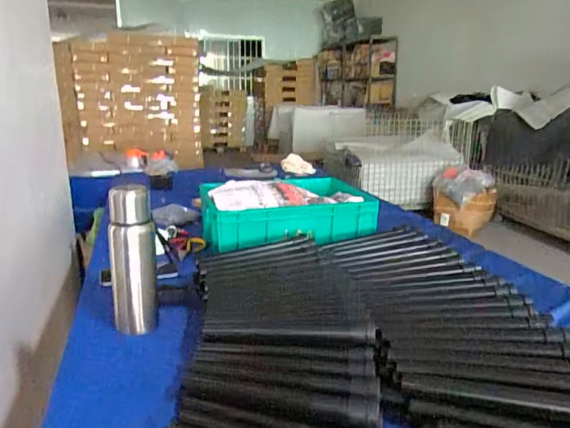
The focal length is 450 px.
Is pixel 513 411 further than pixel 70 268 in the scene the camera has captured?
No

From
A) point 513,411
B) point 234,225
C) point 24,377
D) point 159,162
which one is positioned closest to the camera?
point 513,411

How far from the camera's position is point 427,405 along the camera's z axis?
1.716ft

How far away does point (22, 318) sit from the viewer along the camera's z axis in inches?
56.90

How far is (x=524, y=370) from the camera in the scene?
21.22 inches

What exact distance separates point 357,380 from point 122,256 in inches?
16.63

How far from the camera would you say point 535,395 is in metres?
0.499

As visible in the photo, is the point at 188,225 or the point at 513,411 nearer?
the point at 513,411

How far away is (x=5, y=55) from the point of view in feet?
3.990

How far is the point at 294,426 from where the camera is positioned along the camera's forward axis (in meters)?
0.511

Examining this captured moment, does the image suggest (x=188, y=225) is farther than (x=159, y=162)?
No

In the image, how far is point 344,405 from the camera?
20.64 inches

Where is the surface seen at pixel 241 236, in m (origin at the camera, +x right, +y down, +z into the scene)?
(-0.097, 0.049, 1.008)

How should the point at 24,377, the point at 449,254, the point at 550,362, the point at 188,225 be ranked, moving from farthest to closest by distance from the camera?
1. the point at 24,377
2. the point at 188,225
3. the point at 449,254
4. the point at 550,362

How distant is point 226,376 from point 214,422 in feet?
0.219

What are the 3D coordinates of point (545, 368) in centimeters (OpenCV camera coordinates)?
(31.2, 18.4, 53.7)

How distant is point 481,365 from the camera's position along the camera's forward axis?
56.1cm

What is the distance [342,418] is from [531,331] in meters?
0.294

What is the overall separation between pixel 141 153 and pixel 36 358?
3.250 feet

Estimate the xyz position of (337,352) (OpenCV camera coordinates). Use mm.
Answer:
(70, 184, 598)

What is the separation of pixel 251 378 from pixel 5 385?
107.9cm

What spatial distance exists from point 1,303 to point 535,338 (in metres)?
1.345

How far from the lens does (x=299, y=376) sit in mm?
571
